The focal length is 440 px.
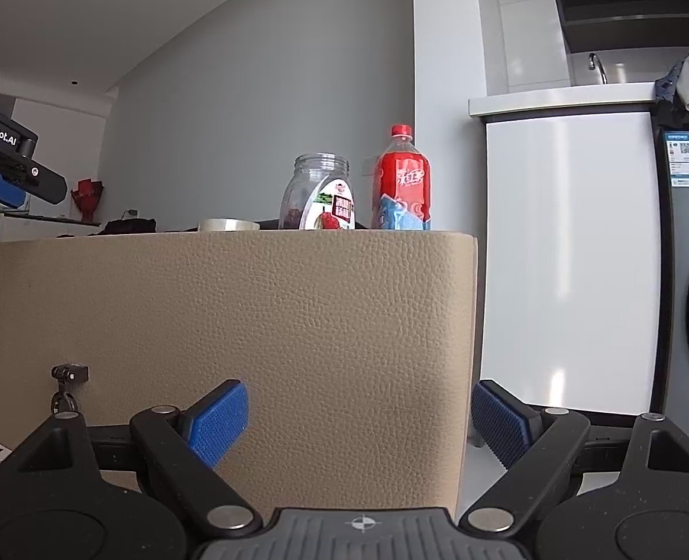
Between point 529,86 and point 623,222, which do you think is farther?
point 529,86

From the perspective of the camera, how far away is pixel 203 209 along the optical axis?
281.0cm

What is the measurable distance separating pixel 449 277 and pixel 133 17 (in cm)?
377.0

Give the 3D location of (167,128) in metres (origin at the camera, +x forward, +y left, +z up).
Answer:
(3.207, 1.431, 1.222)

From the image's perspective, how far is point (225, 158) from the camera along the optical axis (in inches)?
106.31

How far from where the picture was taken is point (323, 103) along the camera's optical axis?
2215 millimetres

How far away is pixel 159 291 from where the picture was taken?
0.680ft

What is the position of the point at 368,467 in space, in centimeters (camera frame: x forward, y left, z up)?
(17.7, -1.0, -8.0)

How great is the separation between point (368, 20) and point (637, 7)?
1351 millimetres

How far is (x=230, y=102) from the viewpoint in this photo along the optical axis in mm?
2694

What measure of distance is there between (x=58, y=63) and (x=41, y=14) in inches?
35.30

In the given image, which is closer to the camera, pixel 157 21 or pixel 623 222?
pixel 623 222

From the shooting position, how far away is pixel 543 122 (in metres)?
1.020

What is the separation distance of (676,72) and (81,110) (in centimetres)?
505.4

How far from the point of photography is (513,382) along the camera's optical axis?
1.057 m

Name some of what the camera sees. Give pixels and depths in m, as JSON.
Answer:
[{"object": "key", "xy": [68, 381], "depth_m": 0.205}]

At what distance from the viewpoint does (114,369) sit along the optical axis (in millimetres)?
212

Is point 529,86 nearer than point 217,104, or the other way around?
point 529,86
